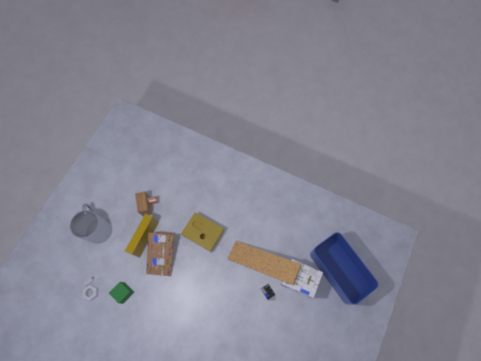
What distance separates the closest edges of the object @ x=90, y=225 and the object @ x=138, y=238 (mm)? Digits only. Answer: 96
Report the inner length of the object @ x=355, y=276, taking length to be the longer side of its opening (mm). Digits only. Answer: 199
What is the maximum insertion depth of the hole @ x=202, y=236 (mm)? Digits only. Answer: 34
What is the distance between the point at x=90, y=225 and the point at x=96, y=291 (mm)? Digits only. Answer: 216
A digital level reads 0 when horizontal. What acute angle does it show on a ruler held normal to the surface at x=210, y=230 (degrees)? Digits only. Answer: 90
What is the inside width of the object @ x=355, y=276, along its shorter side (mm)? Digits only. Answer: 100
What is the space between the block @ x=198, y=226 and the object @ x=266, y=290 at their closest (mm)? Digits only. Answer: 198
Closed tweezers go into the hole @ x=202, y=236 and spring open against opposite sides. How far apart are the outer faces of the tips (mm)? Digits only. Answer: 20
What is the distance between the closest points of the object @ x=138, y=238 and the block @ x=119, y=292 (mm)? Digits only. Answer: 85
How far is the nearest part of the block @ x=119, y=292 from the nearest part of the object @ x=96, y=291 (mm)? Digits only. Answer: 46
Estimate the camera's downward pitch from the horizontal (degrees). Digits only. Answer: 71
